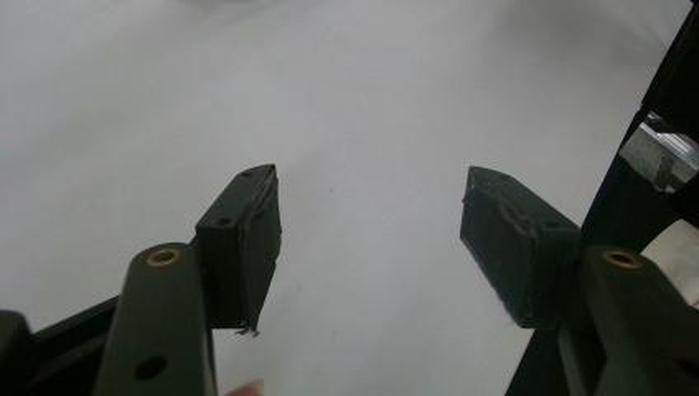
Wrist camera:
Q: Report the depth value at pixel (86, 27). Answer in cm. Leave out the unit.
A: 19.7
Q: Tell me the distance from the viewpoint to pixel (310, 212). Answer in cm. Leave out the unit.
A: 19.1
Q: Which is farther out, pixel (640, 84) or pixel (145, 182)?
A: pixel (640, 84)
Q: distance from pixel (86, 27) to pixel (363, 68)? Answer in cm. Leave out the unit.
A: 16.2
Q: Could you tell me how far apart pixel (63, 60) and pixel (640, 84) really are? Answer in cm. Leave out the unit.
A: 45.1
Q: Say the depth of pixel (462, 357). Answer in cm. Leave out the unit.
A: 18.3
